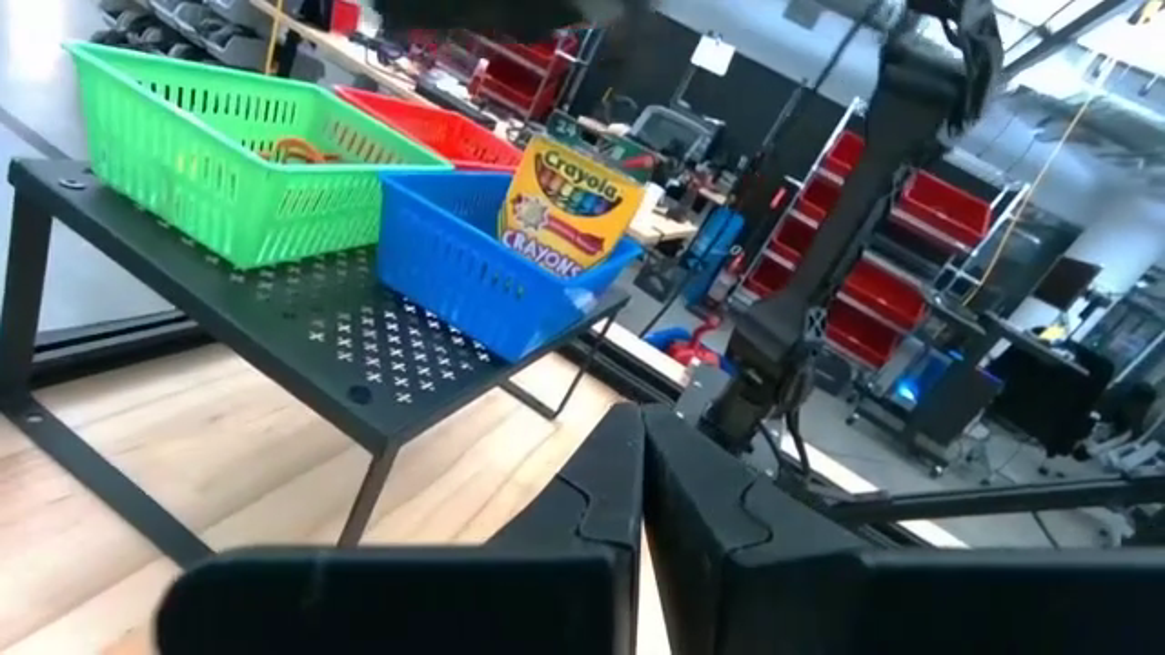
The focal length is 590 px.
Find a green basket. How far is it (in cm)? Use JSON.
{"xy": [184, 117], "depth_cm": 23.2}
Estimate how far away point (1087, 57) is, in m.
3.520
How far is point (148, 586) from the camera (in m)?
0.263
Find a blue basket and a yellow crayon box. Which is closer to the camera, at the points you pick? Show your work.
Blue basket: at (446, 262), depth ≈ 28.4 cm
Yellow crayon box: at (572, 199), depth ≈ 35.2 cm
Comparison: 28.4 < 35.2
Closer to the camera: blue basket
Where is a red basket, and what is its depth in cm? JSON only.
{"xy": [455, 137], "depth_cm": 51.9}
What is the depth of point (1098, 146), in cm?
359.6
